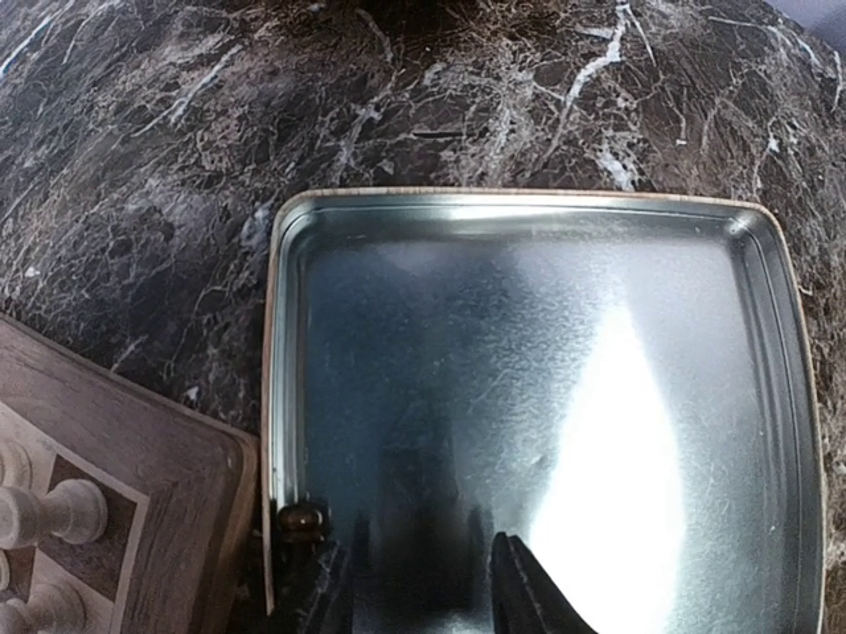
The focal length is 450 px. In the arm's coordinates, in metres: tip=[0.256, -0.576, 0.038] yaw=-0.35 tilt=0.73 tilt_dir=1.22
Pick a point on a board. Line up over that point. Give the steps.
Board: at (172, 469)
Going straight down, the gripper lands at: (422, 545)
Error right in the picture ≈ -0.058 m
Error up in the picture ≈ 0.019 m
Picture right, in the arm's axes = (cos(yaw), sin(yaw)) = (cos(-0.35), sin(-0.35)) = (0.939, -0.343)
Picture up, in the arm's axes = (-sin(yaw), cos(yaw)) = (0.343, 0.939)
Move = error right × picture right + error up × picture up = -0.058 × (0.939, -0.343) + 0.019 × (0.343, 0.939) = (-0.048, 0.038) m
Goal = tip + move = (0.256, -0.576) + (-0.048, 0.038) = (0.208, -0.538) m
Length of the move = √((-0.048)² + 0.038²) = 0.061 m
Lined up before moving (within 0.02 m)? 0.061 ≥ 0.02, so no
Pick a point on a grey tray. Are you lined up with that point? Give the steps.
Grey tray: at (571, 373)
Going straight down, the gripper lands at: (422, 545)
Error right in the picture ≈ 0.043 m
Error up in the picture ≈ 0.046 m
Picture right, in the arm's axes = (cos(yaw), sin(yaw)) = (cos(-0.35), sin(-0.35)) = (0.939, -0.343)
Picture up, in the arm's axes = (-sin(yaw), cos(yaw)) = (0.343, 0.939)
Move = error right × picture right + error up × picture up = 0.043 × (0.939, -0.343) + 0.046 × (0.343, 0.939) = (0.056, 0.028) m
Goal = tip + move = (0.256, -0.576) + (0.056, 0.028) = (0.312, -0.548) m
Length of the move = √(0.056² + 0.028²) = 0.063 m
Lined up (within 0.02 m)? 0.063 ≥ 0.02, so no
